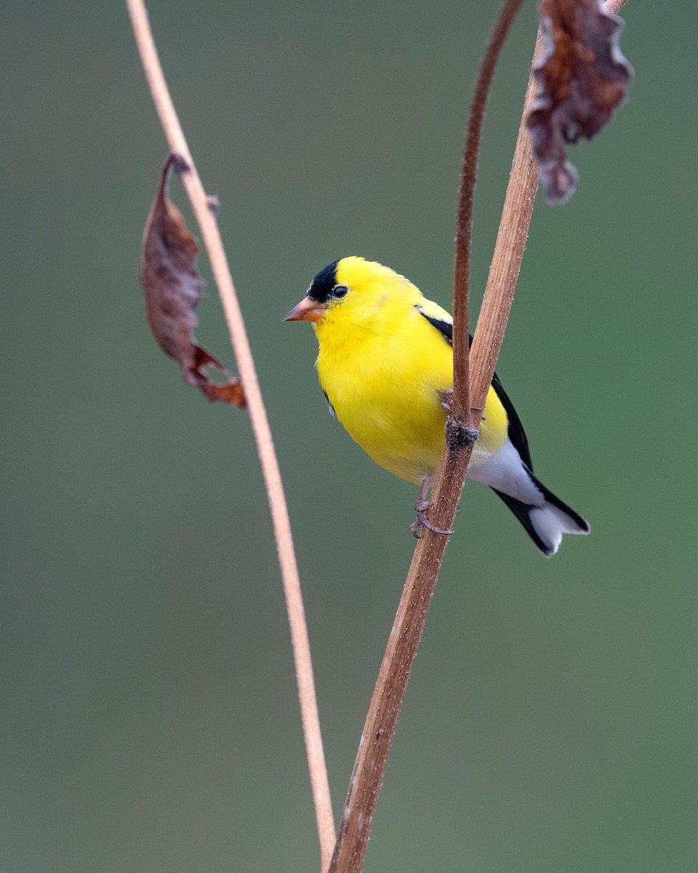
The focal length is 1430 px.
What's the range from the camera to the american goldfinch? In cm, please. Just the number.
41.1
